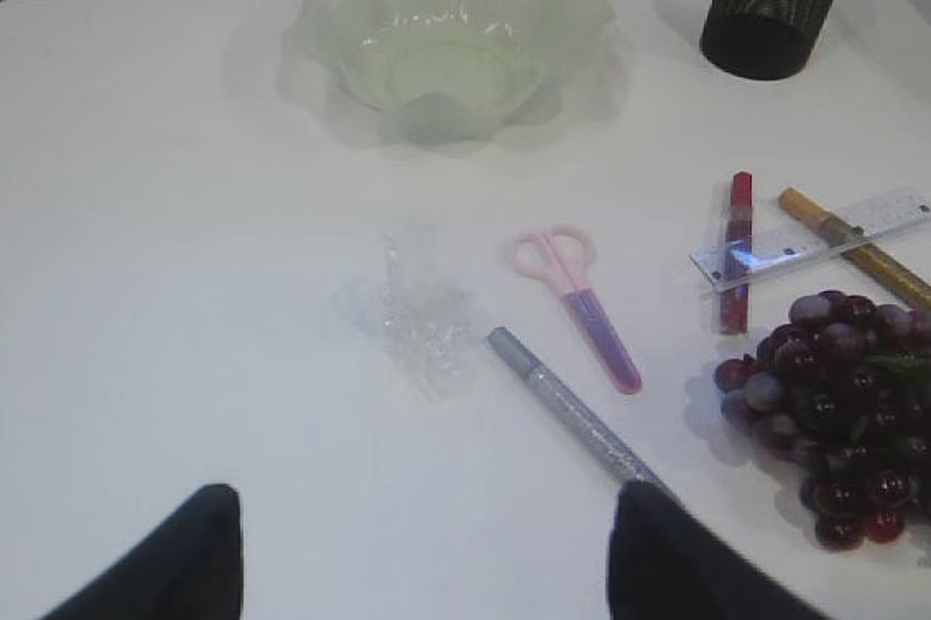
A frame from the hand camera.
Question: Is the gold glue pen at (x=867, y=257) closer to the image's right edge than to its left edge? Format: JSON
Answer: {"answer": "yes"}

Question: Answer true or false: the gold glue pen at (x=867, y=257) is to the left of the pink scissors at (x=543, y=257). Format: JSON
Answer: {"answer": "false"}

